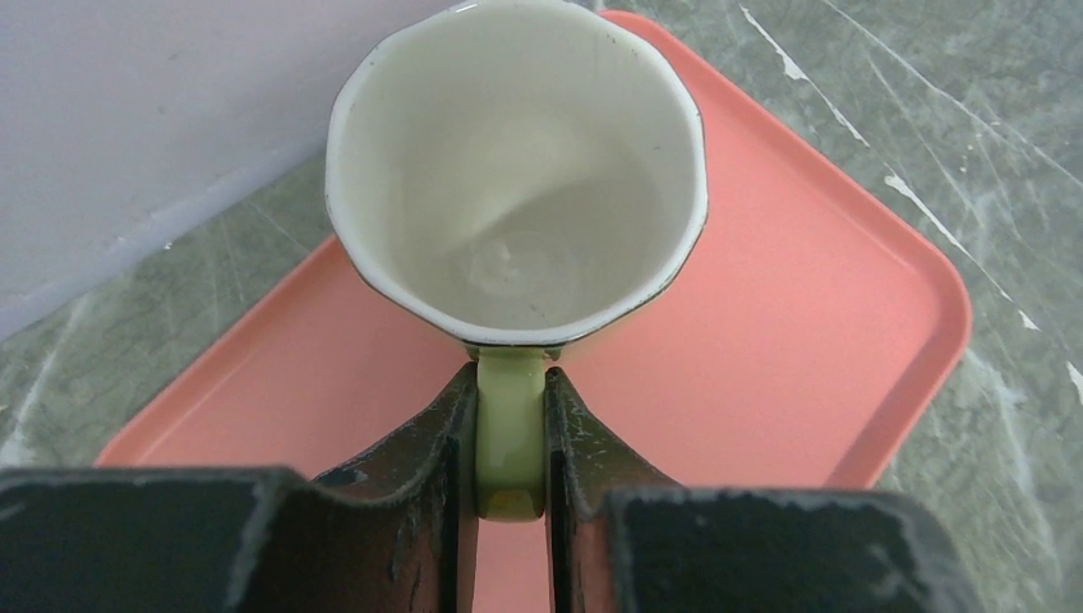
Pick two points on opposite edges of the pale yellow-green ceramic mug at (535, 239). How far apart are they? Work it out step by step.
Real size ~ 7.2 cm
Opposite edges: (403, 307), (704, 153)
Apparent size = sqrt((704 - 403)**2 + (307 - 153)**2) = 338 px
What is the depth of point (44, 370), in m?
0.211
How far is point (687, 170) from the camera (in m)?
0.121
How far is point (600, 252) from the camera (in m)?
0.166
